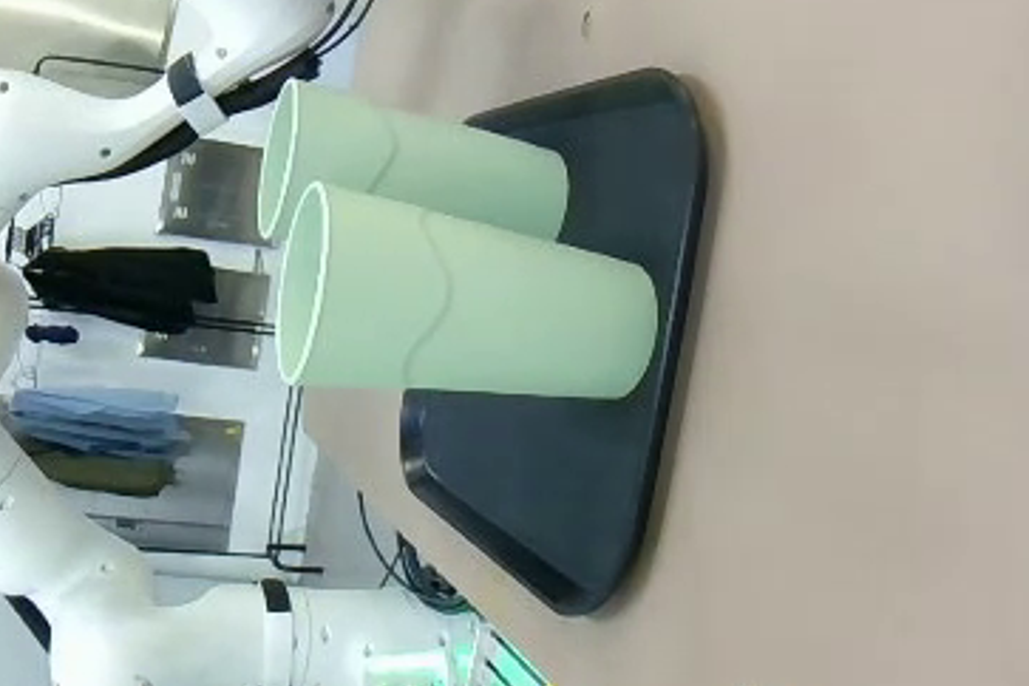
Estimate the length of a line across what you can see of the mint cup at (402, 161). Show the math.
Real size ~ 16.7 cm
Opposite edges: (262, 161), (562, 161)
Size in pixels = 562 - 262 = 300 px
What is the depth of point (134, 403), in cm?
413.5
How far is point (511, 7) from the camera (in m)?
0.661
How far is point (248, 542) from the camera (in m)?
4.441
